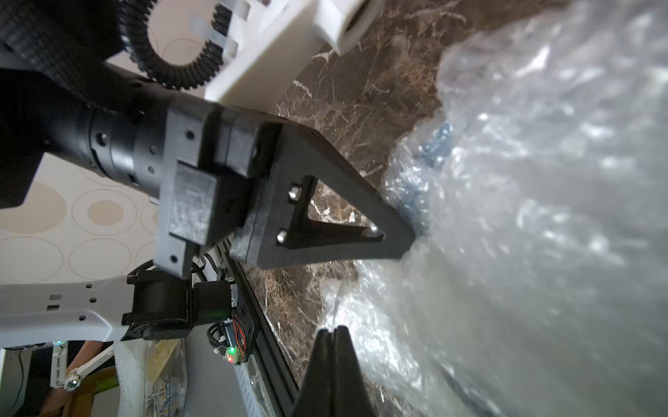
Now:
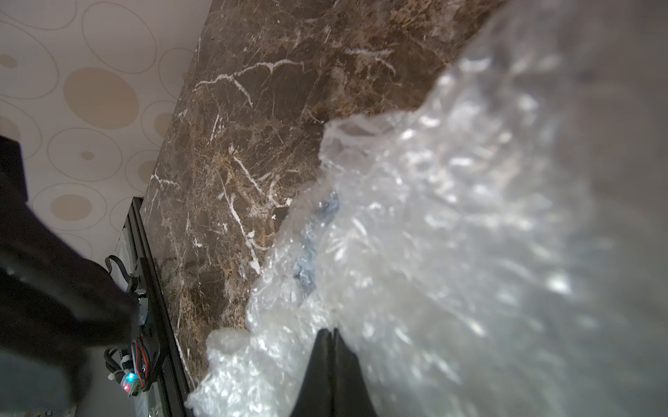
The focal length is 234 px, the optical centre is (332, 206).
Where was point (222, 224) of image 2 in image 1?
hidden
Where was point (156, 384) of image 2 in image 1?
[253, 356]
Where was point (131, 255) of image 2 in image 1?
[215, 252]
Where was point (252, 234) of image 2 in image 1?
[327, 211]
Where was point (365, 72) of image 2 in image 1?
[429, 30]
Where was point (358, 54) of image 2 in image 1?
[419, 15]
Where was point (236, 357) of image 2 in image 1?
[352, 295]
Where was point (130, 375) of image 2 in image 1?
[232, 349]
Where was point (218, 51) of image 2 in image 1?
hidden
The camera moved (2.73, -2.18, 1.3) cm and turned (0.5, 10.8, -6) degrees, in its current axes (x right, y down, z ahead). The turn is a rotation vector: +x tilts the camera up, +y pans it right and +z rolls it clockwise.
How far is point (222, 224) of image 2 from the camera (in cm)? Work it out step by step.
Match in image 1: hidden, so can't triangulate
Estimated depth ≈ 27.3 cm
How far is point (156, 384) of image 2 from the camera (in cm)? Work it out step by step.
Match in image 1: (253, 356)
Lens distortion: small, but non-square pixels can throw off triangulation
Estimated depth ≈ 30.3 cm
